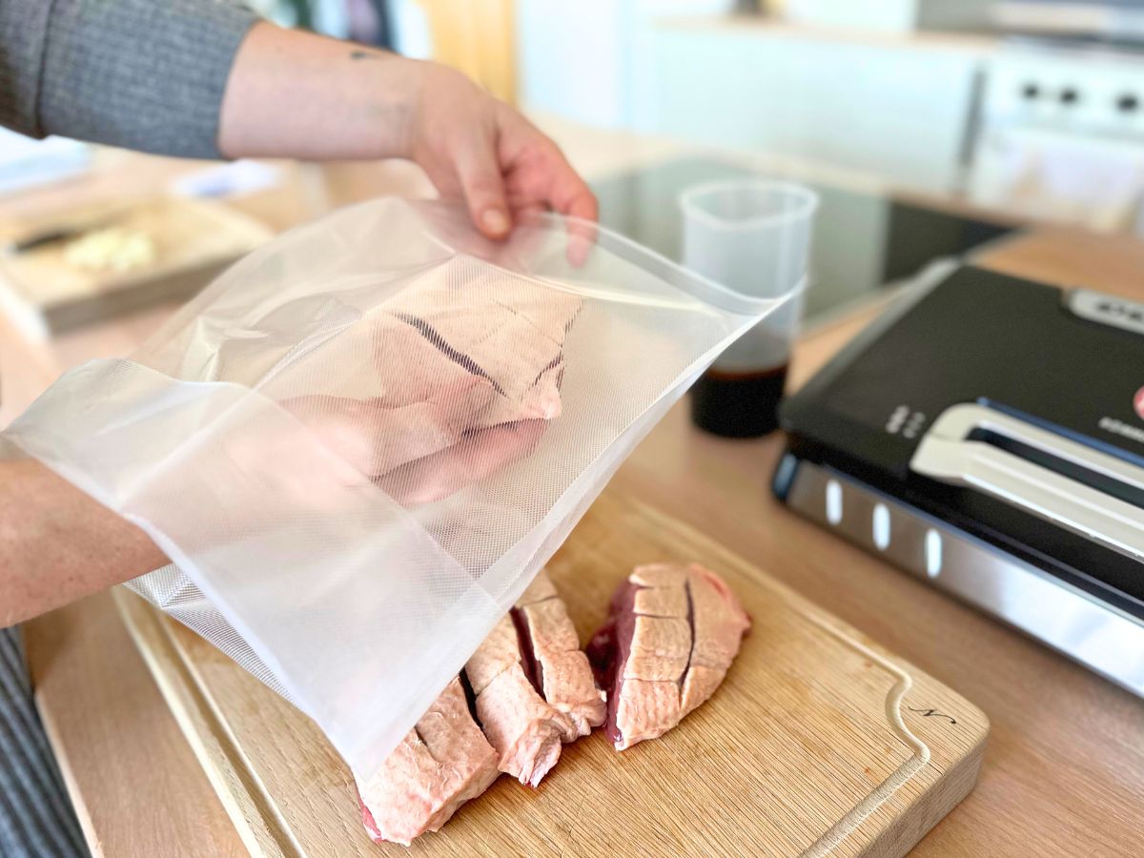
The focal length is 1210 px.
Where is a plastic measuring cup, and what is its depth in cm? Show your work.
Pixel: (760, 267)
Edge pixels: (744, 436), (753, 179)
Span in pixels = sqrt((753 - 744)**2 + (436 - 179)**2) = 257 px
True span ~ 16.5 cm
Depth = focal length * true span / span in pixels = 1210 * 16.5 / 257 = 77.7 cm
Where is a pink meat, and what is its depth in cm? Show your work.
Pixel: (448, 381)
Edge pixels: (350, 463), (561, 292)
Span in pixels = sqrt((561 - 350)**2 + (463 - 292)**2) = 272 px
True span ~ 13.1 cm
Depth = focal length * true span / span in pixels = 1210 * 13.1 / 272 = 58.3 cm
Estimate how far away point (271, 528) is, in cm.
53.2
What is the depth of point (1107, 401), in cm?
65.4
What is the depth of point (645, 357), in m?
0.610
